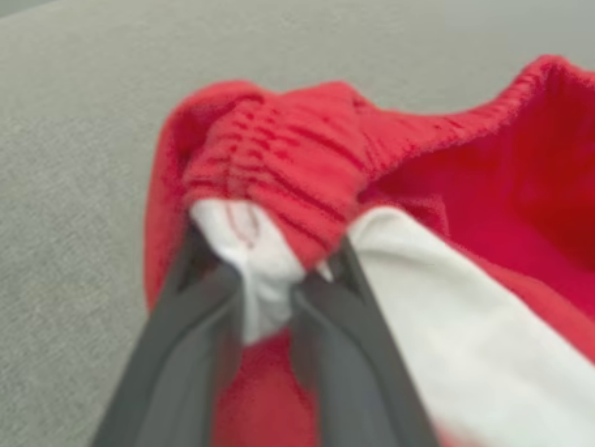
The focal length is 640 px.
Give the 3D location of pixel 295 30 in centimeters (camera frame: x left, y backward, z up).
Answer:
(0.2, -42.6, 13.2)

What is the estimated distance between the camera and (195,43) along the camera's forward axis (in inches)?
16.22

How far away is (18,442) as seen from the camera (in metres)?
0.222

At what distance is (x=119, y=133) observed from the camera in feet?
1.112

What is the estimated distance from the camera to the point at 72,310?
0.256 metres

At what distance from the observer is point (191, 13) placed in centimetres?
45.1

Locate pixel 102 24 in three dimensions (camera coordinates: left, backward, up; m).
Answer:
(0.142, -0.445, 0.145)

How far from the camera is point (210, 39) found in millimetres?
414

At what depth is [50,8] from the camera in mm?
482

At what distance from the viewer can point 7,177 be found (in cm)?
32.0

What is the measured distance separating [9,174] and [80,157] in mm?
36

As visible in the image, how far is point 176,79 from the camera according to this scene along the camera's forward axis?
377mm

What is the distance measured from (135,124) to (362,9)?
20.2cm

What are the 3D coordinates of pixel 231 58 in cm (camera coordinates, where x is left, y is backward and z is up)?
(4.2, -39.5, 10.5)
